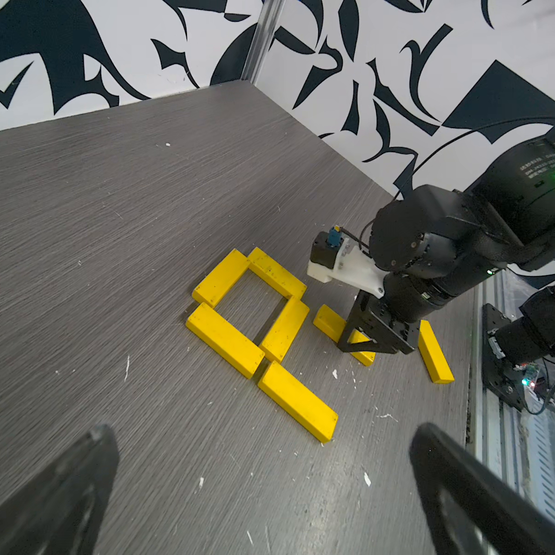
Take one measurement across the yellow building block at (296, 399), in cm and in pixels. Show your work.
Actual size: about 9.1 cm
Edges: (265, 372), (333, 432)
Size in pixels = sqrt((333 - 265)^2 + (432 - 372)^2) = 91 px
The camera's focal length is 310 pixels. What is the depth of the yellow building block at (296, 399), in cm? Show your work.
Distance from the camera = focal length * actual size / size in pixels = 310 * 9.1 / 91 = 31.0 cm
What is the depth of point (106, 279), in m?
0.34
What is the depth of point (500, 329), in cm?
52.7
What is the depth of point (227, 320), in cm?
36.8
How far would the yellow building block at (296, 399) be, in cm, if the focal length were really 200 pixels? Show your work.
Distance from the camera = focal length * actual size / size in pixels = 200 * 9.1 / 91 = 20.0 cm
